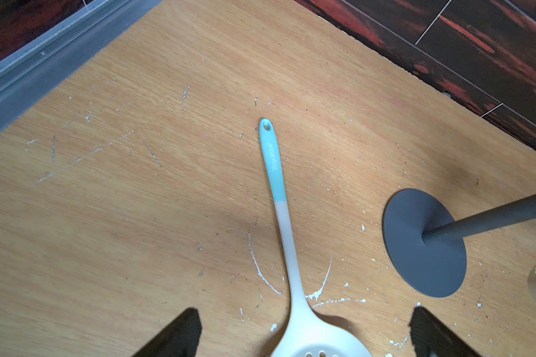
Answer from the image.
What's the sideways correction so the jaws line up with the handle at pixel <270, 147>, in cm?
To line the gripper up with the handle at pixel <270, 147>, it needs to move 3.6 cm to the left.
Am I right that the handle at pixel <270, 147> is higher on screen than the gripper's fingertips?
Yes.
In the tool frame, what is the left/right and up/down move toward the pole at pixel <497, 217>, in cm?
Aligning the claw with the pole at pixel <497, 217> in the end effector's frame takes 19.7 cm to the right and 2.9 cm down.
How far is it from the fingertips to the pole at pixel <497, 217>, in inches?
The distance separating the pole at pixel <497, 217> from the fingertips is 9.2 in.
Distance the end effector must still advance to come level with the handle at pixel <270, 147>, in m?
Moving straight along its axis, the tool tip reaches the level of the handle at pixel <270, 147> after 0.193 m.
